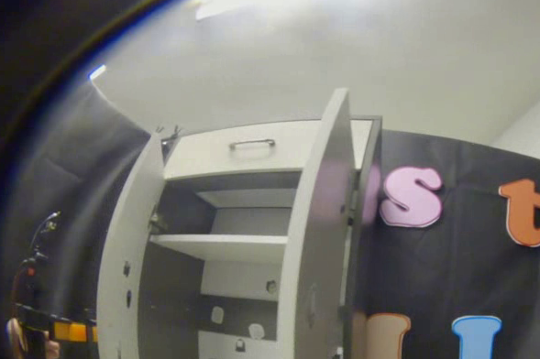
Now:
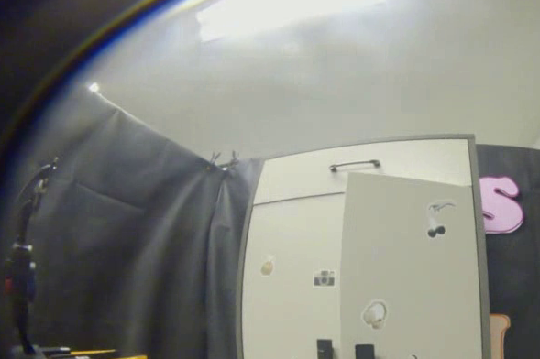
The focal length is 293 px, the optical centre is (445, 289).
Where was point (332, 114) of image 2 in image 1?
[291, 95]
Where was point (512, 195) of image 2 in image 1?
[434, 188]
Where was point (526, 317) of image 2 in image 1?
[430, 320]
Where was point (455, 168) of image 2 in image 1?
[357, 152]
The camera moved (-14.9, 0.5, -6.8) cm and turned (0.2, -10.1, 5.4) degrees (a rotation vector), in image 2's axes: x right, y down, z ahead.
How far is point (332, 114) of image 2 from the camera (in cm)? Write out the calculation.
Same point in image 1: (291, 95)
Lens distortion: too large to triangulate
Depth by eye ≈ 176.7 cm
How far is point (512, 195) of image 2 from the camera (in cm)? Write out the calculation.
Same point in image 1: (434, 188)
Lens distortion: too large to triangulate
Depth by eye ≈ 95.5 cm
